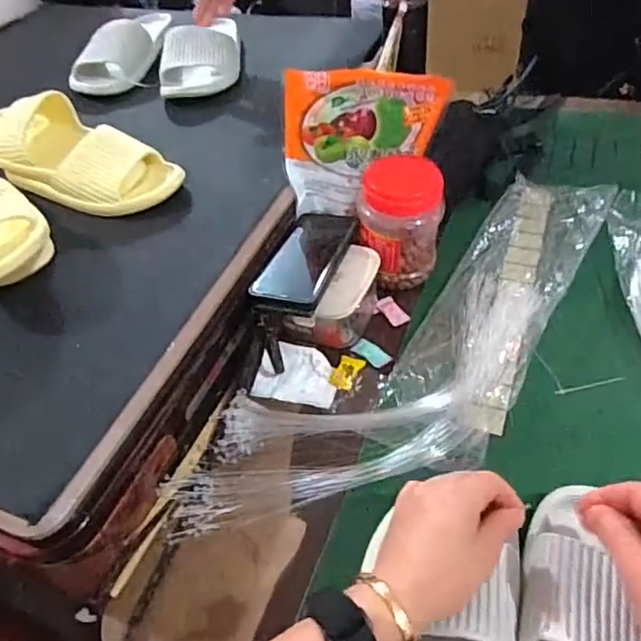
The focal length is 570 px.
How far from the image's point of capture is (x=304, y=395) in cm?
59.5

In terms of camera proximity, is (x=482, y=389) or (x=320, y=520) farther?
(x=482, y=389)

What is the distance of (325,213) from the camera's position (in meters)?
0.702

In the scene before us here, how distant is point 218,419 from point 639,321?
1.468ft

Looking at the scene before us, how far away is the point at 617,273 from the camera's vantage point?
2.130 feet

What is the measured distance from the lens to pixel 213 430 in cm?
57.4

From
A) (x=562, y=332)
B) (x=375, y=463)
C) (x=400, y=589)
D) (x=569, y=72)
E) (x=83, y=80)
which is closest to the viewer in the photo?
(x=400, y=589)

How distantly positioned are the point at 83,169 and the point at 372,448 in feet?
1.481

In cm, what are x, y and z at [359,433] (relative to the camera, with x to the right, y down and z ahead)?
(3.7, 10.9, 55.8)

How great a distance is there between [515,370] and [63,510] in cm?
43.2

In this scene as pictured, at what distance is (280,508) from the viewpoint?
52.1 centimetres

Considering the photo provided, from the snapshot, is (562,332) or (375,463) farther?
(562,332)

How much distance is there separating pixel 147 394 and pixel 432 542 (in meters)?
0.273

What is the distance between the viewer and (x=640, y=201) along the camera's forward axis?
68.7 centimetres

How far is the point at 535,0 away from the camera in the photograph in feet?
3.509

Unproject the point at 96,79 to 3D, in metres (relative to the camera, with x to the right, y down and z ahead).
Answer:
(-0.357, -0.383, 0.911)

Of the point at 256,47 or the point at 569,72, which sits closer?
the point at 256,47

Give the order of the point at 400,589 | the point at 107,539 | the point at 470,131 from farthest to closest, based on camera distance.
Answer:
1. the point at 470,131
2. the point at 107,539
3. the point at 400,589

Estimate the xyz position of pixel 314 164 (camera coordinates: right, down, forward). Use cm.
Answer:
(-0.7, -18.2, 67.1)

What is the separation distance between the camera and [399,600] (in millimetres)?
342

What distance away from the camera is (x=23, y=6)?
1.192 metres

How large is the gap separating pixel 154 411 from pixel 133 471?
0.053 meters

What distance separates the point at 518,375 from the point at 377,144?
0.294 meters
